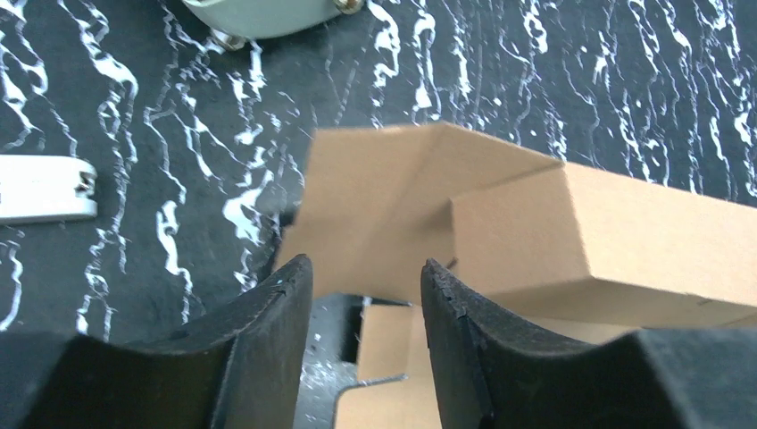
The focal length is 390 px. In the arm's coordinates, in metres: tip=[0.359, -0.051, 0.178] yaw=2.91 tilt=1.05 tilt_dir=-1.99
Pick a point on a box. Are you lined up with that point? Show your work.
Box: pixel (605, 252)
Spot straight below the gripper: (303, 268)
Offset right in the image ≈ 0.110 m
Offset up in the image ≈ 0.007 m
Image right, in the arm's axes = (cos(yaw), sin(yaw)) = (cos(2.91), sin(2.91)) = (-0.973, 0.230)
Image up, in the arm's axes = (-sin(yaw), cos(yaw)) = (-0.230, -0.973)
Move = offset right × image right + offset up × image up = 0.110 × (-0.973, 0.230) + 0.007 × (-0.230, -0.973) = (-0.109, 0.018) m
Goal = tip + move = (0.359, -0.051) + (-0.109, 0.018) = (0.250, -0.033) m
Distance to move = √((-0.109)² + 0.018²) = 0.110 m
Lined up (within 0.02 m)? 0.110 ≥ 0.02, so no
